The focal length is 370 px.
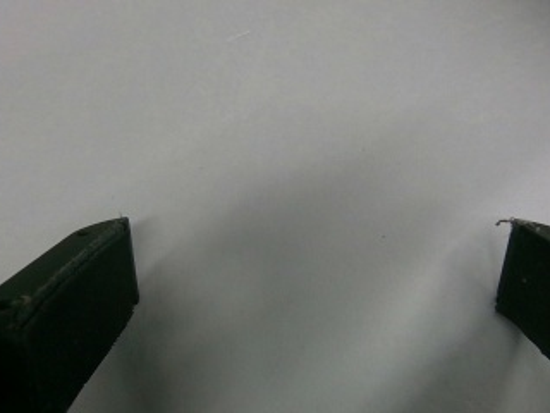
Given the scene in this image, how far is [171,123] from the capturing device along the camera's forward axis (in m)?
0.134

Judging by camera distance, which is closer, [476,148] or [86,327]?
[86,327]

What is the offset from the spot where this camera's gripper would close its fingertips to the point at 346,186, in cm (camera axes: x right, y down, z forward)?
(1.1, -1.4, 0.8)

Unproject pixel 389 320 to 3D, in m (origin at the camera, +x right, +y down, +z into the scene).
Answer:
(0.032, 0.032, 0.104)

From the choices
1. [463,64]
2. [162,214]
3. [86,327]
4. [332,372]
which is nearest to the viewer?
[86,327]

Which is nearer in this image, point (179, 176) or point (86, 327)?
point (86, 327)

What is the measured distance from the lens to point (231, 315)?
10.6 centimetres

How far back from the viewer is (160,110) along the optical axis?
5.35 inches

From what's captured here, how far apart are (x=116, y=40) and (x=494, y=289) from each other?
163mm

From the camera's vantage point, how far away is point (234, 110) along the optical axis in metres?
0.135

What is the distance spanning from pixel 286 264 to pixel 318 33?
0.095m

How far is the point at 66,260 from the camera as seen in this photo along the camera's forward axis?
6.8 cm

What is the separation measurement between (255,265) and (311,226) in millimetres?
21

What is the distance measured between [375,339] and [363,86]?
3.49 inches

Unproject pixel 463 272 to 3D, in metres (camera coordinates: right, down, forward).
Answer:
(0.056, 0.020, 0.108)

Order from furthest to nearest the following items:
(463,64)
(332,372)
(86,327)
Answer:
(463,64) > (332,372) > (86,327)

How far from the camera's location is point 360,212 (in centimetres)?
11.7

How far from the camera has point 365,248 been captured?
11.3cm

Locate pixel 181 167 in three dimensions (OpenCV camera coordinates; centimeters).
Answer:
(-3.1, -1.3, 12.6)

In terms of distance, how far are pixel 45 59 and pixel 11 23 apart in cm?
2.7

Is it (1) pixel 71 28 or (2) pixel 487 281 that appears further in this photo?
(1) pixel 71 28

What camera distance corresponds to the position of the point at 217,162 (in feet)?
0.414

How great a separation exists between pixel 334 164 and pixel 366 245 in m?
0.030

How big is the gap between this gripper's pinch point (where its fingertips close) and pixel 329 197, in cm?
1.3

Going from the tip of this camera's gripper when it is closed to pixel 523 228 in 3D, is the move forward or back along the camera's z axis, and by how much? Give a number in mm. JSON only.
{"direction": "back", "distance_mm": 32}

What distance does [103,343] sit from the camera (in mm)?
76

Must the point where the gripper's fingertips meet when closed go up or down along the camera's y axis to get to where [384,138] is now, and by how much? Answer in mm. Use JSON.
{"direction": "up", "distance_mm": 31}
